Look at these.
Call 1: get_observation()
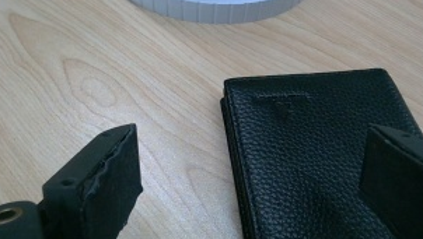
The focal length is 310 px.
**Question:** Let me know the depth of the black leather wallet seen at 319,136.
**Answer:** 13.4 centimeters.

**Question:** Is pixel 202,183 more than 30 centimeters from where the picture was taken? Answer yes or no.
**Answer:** No.

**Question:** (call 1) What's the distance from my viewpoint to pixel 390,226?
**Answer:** 8.1 centimeters.

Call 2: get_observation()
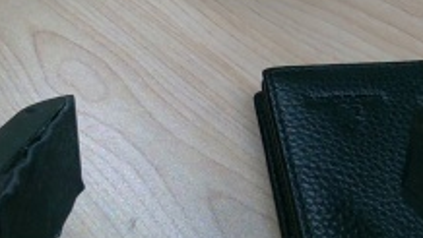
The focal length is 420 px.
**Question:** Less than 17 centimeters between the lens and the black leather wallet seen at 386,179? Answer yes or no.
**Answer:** Yes.

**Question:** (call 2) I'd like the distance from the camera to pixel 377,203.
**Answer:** 12.3 centimeters.

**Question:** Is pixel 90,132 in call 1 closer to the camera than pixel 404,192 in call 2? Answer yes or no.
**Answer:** No.

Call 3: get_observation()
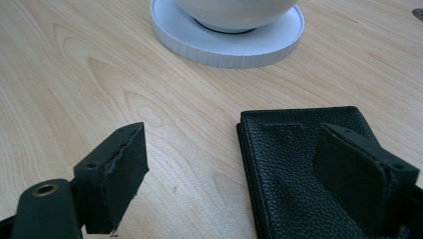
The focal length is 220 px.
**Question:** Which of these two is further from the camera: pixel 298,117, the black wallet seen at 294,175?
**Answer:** Pixel 298,117.

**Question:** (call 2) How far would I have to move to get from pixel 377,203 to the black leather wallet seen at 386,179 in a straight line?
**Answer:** 0.9 centimeters.

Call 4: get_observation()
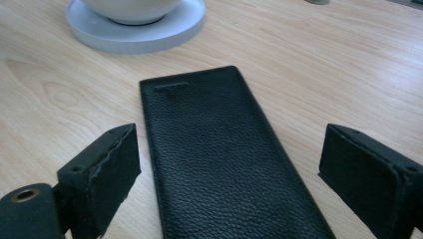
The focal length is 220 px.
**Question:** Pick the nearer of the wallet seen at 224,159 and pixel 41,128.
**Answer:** The wallet seen at 224,159.

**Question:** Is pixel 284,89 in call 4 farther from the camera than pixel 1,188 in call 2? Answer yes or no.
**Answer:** Yes.

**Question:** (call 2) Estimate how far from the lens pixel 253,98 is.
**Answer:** 16.1 centimeters.

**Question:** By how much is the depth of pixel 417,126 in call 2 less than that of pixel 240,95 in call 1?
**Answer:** 5.5 centimeters.

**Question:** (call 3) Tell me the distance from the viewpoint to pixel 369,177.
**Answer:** 6.4 centimeters.

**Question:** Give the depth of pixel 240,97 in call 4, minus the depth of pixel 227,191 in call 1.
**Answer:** 4.2 centimeters.

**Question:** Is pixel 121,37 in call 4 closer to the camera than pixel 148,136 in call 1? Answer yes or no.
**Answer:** No.

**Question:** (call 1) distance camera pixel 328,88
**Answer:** 15.0 centimeters.

